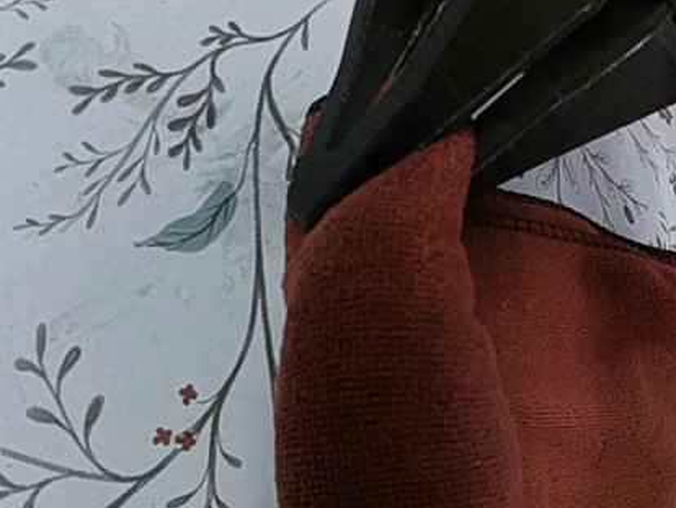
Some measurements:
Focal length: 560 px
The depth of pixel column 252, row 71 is 0.142 metres.
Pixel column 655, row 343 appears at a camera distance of 0.169 metres.
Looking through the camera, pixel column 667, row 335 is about 0.171 metres away.
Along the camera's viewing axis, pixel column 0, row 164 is 0.107 metres out.
